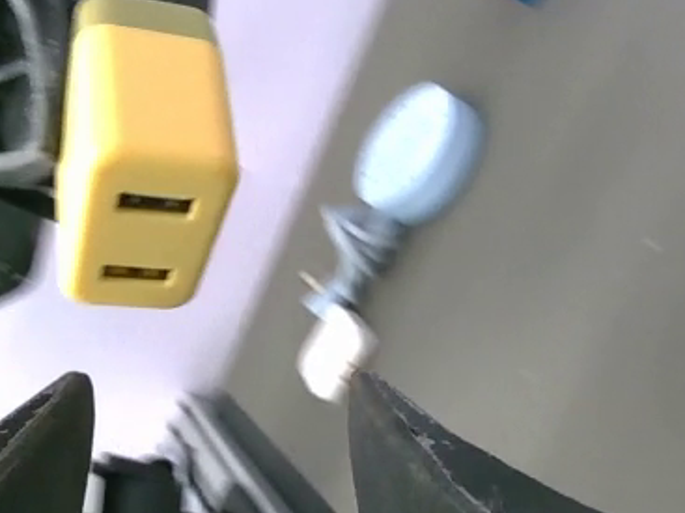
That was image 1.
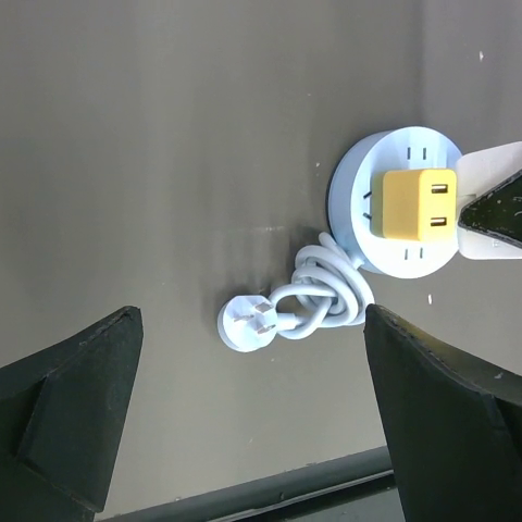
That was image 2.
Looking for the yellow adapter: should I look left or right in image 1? left
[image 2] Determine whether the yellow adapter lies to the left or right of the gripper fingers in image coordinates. right
